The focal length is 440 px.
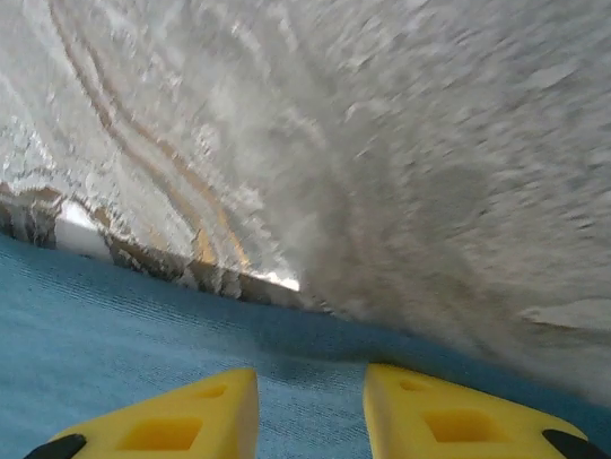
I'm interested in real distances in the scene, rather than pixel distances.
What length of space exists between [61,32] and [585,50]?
0.10 m

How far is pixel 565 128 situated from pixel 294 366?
75 millimetres

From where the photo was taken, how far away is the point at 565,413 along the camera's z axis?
79 millimetres

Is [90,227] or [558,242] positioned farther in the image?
[90,227]

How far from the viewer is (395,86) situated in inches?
2.81

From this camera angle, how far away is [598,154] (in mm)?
63

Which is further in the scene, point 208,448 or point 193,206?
point 193,206

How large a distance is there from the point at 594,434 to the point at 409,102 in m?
0.07

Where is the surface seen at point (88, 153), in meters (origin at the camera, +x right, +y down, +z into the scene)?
(-0.052, -0.018, 0.106)

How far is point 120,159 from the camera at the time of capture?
102mm

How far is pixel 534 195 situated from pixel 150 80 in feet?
0.25

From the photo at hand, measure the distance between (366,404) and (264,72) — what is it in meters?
0.07

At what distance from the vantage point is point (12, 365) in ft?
0.49

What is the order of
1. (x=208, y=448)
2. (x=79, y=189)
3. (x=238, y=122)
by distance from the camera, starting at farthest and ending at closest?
(x=79, y=189), (x=238, y=122), (x=208, y=448)

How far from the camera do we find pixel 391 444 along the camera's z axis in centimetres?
7.2

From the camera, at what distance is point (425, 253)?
79mm

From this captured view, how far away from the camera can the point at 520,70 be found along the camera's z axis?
0.06 meters

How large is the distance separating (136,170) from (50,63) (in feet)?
0.10

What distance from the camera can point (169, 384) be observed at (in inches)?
4.93

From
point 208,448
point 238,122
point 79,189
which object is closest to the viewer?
point 208,448

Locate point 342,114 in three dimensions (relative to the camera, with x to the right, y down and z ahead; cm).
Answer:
(0.7, -2.0, 7.7)

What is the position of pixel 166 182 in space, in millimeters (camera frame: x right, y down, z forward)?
(-31, -11, 99)

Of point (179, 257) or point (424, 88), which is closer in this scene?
point (424, 88)
